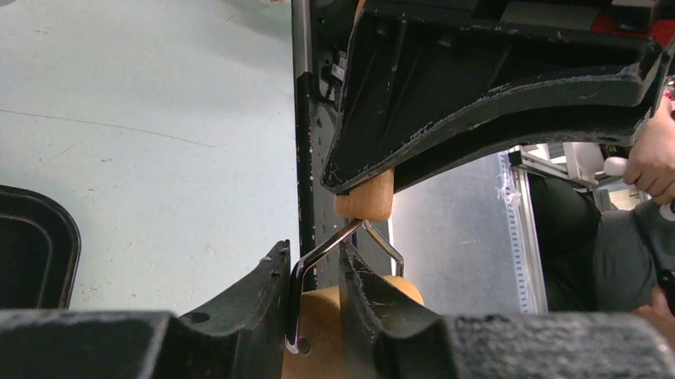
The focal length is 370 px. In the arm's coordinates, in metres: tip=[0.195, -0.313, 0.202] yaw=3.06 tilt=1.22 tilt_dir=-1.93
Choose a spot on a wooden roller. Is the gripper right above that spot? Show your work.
Wooden roller: at (314, 370)
Going straight down, the gripper lands at: (174, 275)
Error right in the image ~ -0.004 m
Error up in the image ~ -0.045 m
Image right, in the arm's axes = (cos(yaw), sin(yaw)) = (cos(3.06), sin(3.06)) = (-0.997, 0.082)
Image up, in the arm's axes = (-sin(yaw), cos(yaw)) = (-0.082, -0.997)
Move = error right * image right + error up * image up = -0.004 * (-0.997, 0.082) + (-0.045) * (-0.082, -0.997) = (0.008, 0.045) m
Target = tip + move = (0.195, -0.313) + (0.008, 0.045) = (0.203, -0.268) m
Length of the move = sqrt(0.008**2 + 0.045**2) = 0.046 m
Lined up (within 0.02 m)? 0.046 >= 0.02, so no
